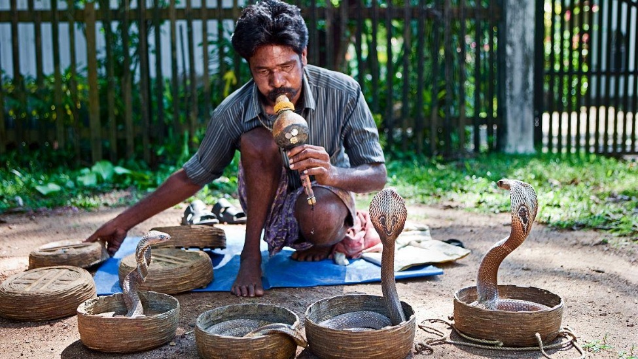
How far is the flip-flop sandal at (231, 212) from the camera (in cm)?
484.8
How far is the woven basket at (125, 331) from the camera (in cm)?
263.3
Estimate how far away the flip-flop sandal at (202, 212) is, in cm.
459.8
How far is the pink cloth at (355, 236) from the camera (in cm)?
401.2
